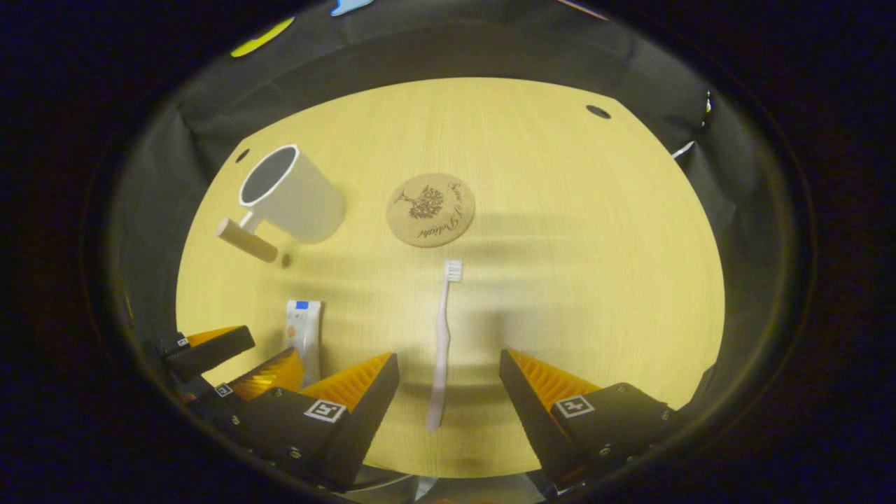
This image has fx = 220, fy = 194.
To find the cup in a copy of this photo flipped top-to-bottom, should you look on the left or right?
Options: right | left
-> left
If y coordinates were measured upward from the bottom edge of the photo, which of the toothpaste or the cup would have the larger y?
Options: the toothpaste | the cup
-> the cup
